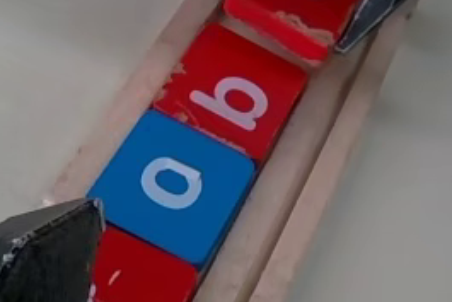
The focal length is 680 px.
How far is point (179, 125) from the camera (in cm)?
16.5
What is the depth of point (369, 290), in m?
0.161
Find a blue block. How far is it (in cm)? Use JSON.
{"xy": [173, 188], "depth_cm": 15.7}
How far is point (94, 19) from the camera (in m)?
0.186
